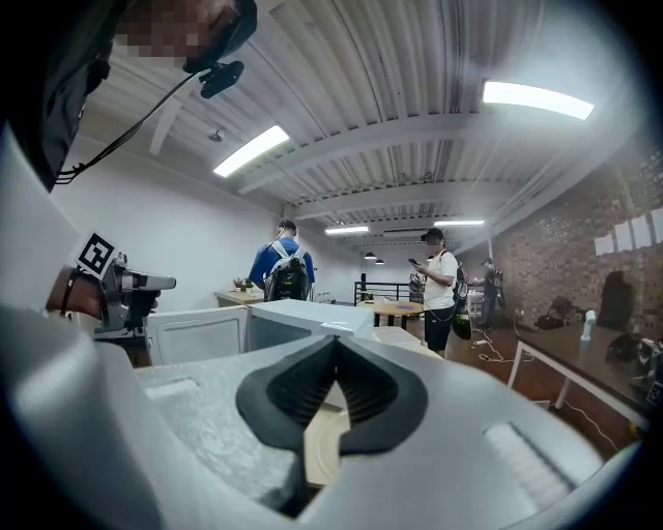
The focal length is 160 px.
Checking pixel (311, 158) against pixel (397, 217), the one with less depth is pixel (311, 158).
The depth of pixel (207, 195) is 2.07 m.
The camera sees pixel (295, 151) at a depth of 1.92 m.
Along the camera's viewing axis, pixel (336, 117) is 1.42 m out.
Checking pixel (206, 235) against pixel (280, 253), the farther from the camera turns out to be pixel (206, 235).
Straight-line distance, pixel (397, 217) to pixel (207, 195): 4.48 m.
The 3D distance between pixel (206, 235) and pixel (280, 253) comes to 1.99 m.
